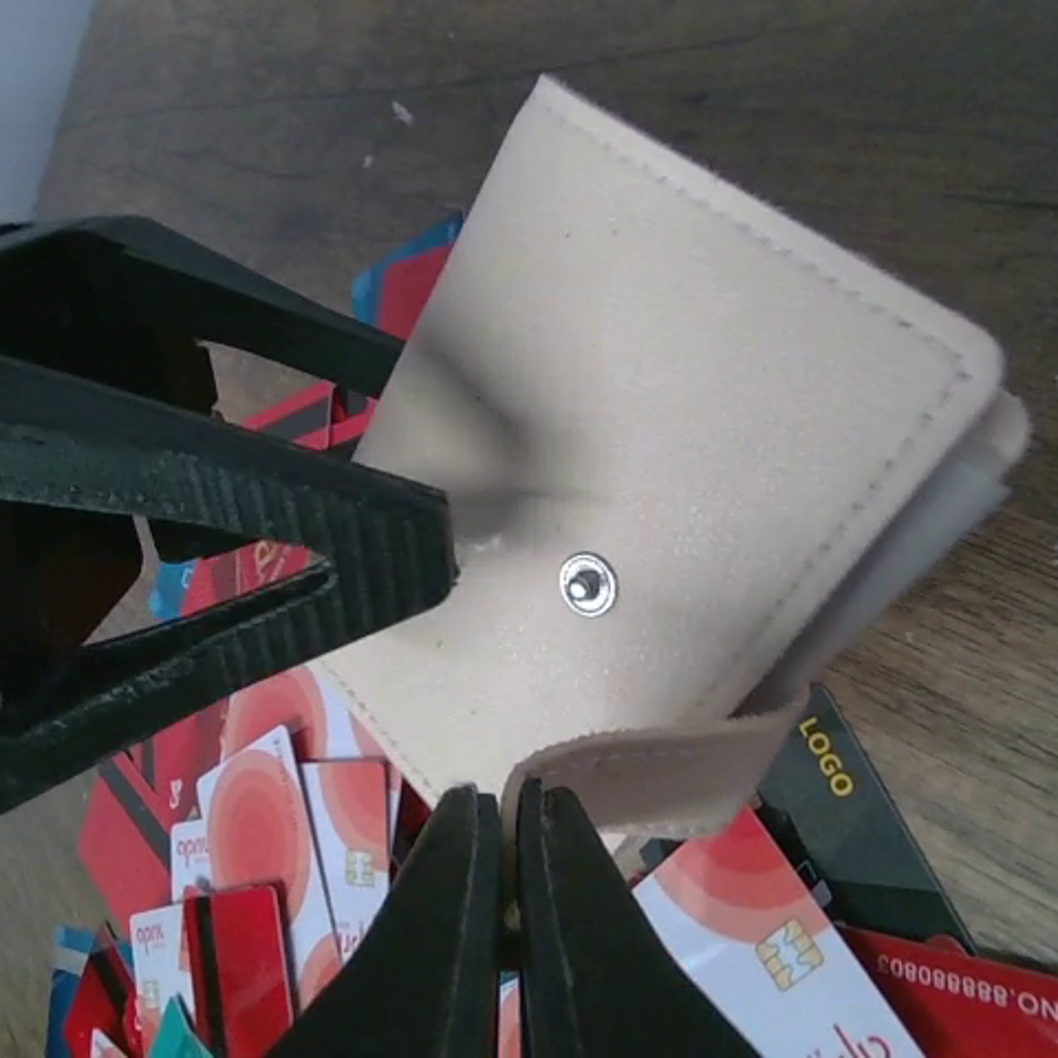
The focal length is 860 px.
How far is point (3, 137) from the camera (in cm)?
59.8
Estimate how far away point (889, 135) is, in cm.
17.6
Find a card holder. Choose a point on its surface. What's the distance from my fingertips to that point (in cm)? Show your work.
Where the fingertips would meet: at (508, 839), depth ≈ 9.5 cm
Card holder: at (653, 380), depth ≈ 10.8 cm
Forward = object depth − fingertip depth = 10.8 − 9.5 = 1.3 cm
Right of the fingertips ≈ 1.9 cm
Down from the fingertips ≈ -5.3 cm
Distance = √(forward² + right² + down²) = √(1.3² + 1.9² + (-5.3)²) = 5.8 cm
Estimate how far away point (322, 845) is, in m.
0.24
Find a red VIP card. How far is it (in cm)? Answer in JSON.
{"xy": [966, 1008], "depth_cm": 13.9}
